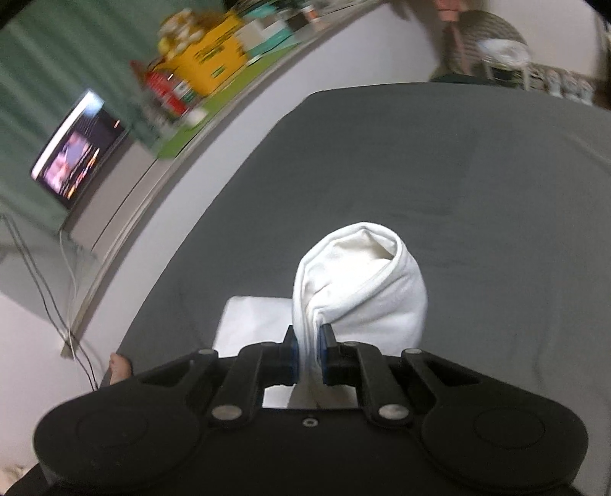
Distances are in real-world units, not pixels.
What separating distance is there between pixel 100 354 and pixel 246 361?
760 mm

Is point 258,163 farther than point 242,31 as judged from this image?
No

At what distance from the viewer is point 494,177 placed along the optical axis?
31.5 centimetres

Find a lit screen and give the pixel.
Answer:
(76, 149)

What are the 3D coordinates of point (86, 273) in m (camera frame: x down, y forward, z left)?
(0.013, 0.561, 0.568)

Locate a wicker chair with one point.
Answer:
(485, 26)

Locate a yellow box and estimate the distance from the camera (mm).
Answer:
(212,63), 792 mm

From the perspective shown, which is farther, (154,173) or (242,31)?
(242,31)

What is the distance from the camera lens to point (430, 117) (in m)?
0.436

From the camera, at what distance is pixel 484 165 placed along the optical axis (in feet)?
1.088

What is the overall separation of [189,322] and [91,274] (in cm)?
32.0

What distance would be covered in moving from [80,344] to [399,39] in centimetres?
172.0

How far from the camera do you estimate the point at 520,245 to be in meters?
0.259

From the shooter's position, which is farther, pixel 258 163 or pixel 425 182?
pixel 258 163

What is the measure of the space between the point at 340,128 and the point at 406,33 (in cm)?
109.2

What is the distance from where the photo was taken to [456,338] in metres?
0.256

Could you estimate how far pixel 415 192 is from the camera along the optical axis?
0.372 m

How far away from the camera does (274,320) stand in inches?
14.59

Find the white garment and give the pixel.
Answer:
(359, 282)

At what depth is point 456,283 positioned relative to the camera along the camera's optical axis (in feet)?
0.930

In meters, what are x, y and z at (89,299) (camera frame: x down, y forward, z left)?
(0.073, 0.519, 0.515)
